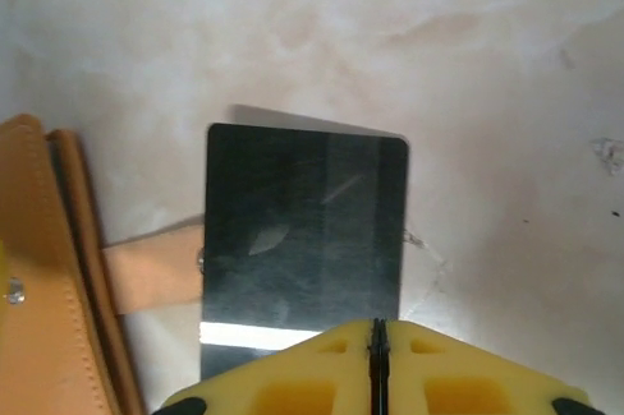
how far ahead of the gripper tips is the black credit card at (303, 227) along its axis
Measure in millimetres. 34 millimetres
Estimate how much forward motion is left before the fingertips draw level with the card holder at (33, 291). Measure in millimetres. 54 millimetres
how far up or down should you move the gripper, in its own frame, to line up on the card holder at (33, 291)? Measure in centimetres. down: 3.4 centimetres
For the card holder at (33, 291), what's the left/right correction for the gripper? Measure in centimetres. left: 10.9 centimetres
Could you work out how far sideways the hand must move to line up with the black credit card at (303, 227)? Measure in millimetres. left: 19 millimetres
